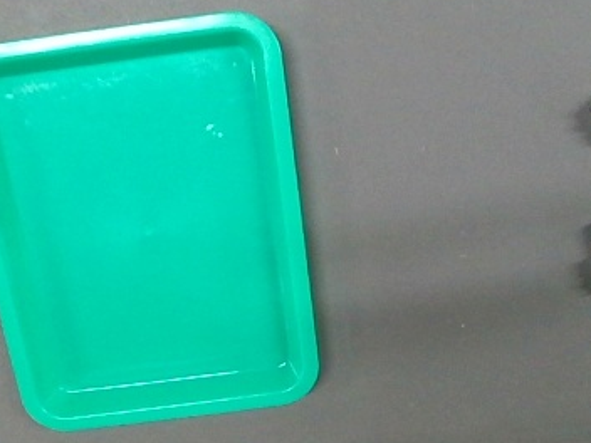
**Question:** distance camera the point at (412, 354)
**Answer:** About 59.3 cm from the camera.

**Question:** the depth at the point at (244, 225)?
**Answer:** Approximately 55.9 cm.

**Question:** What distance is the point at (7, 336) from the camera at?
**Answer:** 54.1 cm.

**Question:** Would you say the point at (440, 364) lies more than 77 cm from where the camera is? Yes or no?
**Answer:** No.

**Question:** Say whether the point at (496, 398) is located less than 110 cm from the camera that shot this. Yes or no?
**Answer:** Yes.

